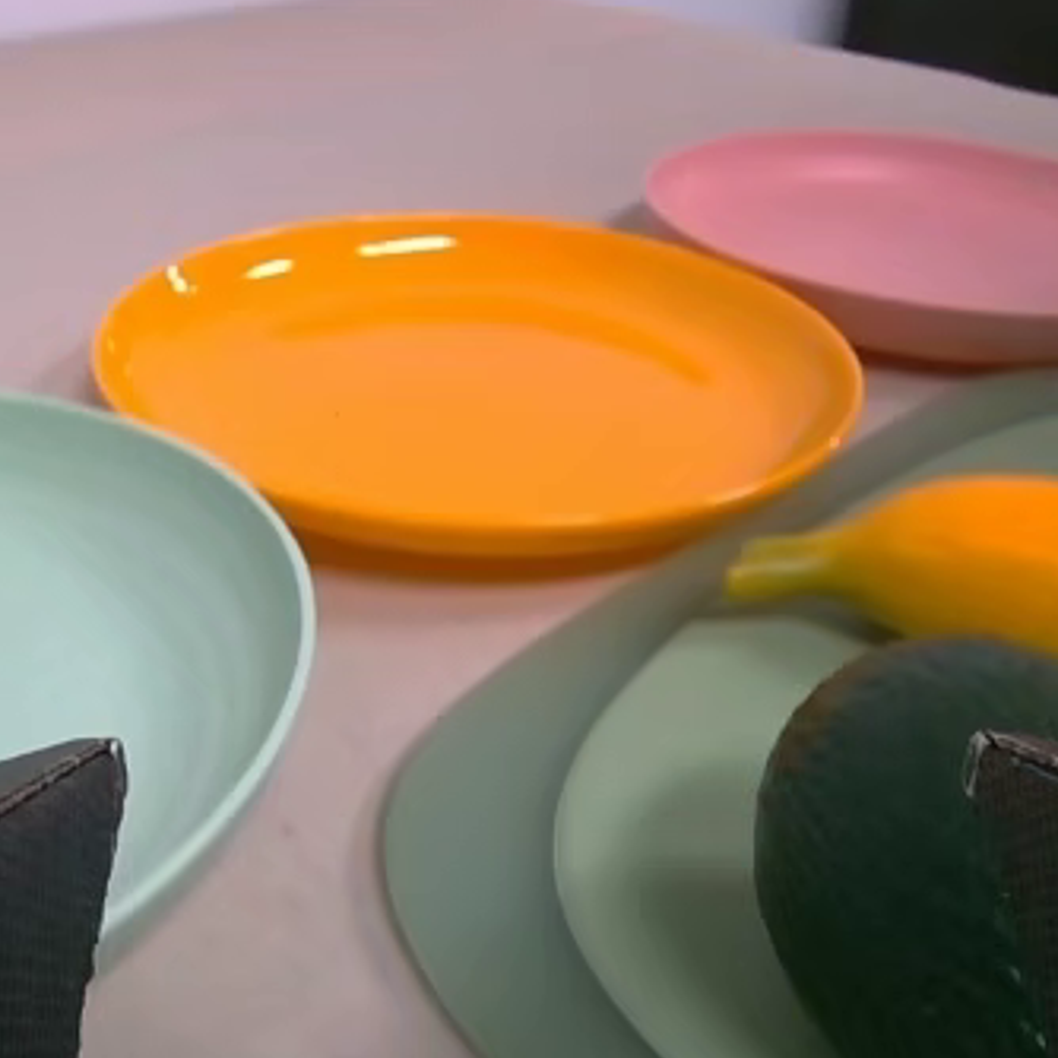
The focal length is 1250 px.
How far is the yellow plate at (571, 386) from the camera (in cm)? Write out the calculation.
Physical size ≈ 17.5 cm
Edge pixels: (102, 386), (860, 386)
Size in the image = 860 - 102 = 758 px
Depth = focal length * physical size / size in the image = 1250 * 17.5 / 758 = 28.9 cm
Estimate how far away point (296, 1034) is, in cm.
16.6
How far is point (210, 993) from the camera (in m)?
0.171
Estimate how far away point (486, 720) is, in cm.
21.9
